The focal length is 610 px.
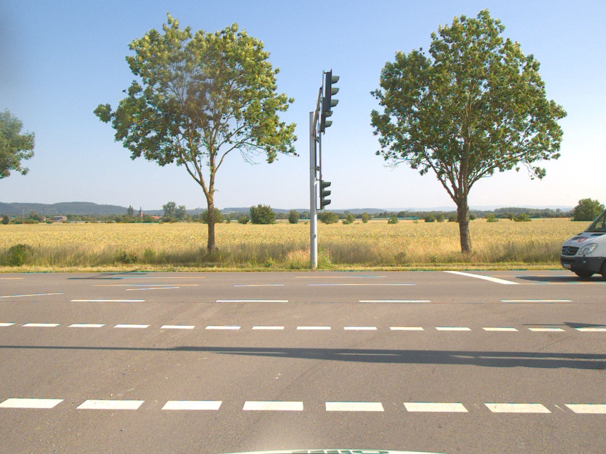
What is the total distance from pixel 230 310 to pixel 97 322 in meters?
2.50

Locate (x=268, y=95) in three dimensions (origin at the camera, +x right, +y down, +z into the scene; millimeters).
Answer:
(-1775, -6396, 31231)

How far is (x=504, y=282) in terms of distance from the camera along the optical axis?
55.9ft

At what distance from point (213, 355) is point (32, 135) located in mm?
32558

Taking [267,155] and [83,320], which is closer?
[83,320]

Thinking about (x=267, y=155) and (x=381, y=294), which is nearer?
(x=381, y=294)

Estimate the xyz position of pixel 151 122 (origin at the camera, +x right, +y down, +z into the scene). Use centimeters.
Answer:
(-845, -557, 3415)

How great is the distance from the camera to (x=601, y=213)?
774 inches

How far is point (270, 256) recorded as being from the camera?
33.7m

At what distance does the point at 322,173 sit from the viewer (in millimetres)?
24735

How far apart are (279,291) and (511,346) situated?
7680 mm

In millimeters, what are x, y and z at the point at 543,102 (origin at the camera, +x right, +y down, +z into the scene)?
(12608, -6201, 31877)

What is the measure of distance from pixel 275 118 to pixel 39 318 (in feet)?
77.2

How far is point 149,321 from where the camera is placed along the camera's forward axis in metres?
9.75

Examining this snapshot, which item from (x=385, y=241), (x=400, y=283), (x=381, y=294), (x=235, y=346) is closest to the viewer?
(x=235, y=346)

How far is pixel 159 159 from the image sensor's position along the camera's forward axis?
119 ft

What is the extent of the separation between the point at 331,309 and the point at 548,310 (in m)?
3.95

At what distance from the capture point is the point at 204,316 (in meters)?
10.4

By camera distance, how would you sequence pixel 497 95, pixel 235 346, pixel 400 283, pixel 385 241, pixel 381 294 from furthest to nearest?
1. pixel 385 241
2. pixel 497 95
3. pixel 400 283
4. pixel 381 294
5. pixel 235 346

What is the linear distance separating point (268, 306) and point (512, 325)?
456cm

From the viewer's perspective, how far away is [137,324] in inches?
375

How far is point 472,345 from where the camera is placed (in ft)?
25.6
